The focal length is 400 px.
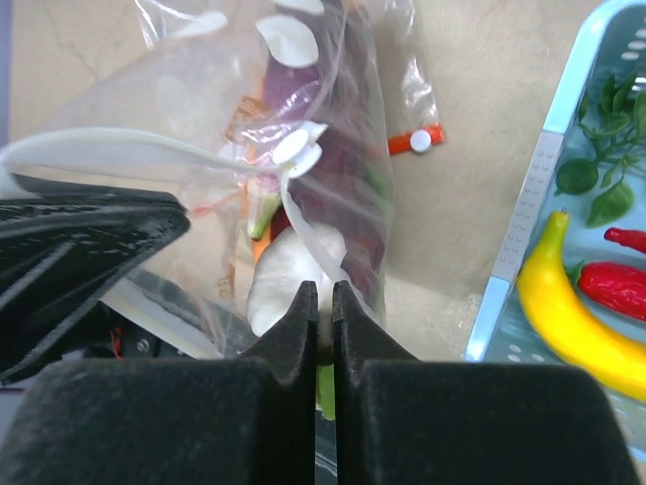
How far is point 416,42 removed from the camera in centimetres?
29.9

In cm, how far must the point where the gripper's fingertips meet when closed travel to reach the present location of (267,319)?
2.6

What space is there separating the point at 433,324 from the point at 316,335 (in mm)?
247

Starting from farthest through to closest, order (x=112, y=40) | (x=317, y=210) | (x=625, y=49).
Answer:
(x=112, y=40) → (x=625, y=49) → (x=317, y=210)

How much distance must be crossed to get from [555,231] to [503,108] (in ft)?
0.31

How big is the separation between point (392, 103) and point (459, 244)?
0.12m

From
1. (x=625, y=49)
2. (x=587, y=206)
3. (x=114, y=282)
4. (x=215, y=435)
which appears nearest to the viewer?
(x=215, y=435)

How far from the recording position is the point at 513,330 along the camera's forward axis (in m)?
0.29

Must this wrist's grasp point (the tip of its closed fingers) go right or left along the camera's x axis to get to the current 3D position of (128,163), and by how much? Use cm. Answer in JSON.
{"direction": "left", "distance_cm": 6.5}

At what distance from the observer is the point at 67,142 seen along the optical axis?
11.3cm

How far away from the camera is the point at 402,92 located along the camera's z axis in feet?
1.01

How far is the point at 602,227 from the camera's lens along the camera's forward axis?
25.7cm

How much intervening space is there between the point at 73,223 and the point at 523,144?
0.27 m

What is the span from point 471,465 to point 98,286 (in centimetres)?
14.3

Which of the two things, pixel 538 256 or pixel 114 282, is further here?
pixel 538 256

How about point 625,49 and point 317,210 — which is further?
point 625,49

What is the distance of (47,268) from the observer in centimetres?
12.2

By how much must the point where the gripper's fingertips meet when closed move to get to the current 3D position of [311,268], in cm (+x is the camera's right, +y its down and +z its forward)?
(-0.6, -0.8, 1.1)

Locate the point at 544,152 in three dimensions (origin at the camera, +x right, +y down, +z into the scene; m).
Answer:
(0.108, -0.048, 0.198)

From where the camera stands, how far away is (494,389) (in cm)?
3.3

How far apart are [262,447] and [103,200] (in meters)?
0.11

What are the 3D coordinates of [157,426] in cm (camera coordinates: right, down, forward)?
(-1.4, 1.4, 3.1)

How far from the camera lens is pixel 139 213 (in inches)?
5.03

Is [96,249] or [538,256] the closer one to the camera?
[96,249]

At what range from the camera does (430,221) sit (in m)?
0.31

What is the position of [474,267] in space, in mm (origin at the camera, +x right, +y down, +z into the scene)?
(110, 15, 300)

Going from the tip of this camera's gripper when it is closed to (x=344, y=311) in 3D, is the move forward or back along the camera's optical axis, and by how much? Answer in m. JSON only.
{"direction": "back", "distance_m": 0.040}
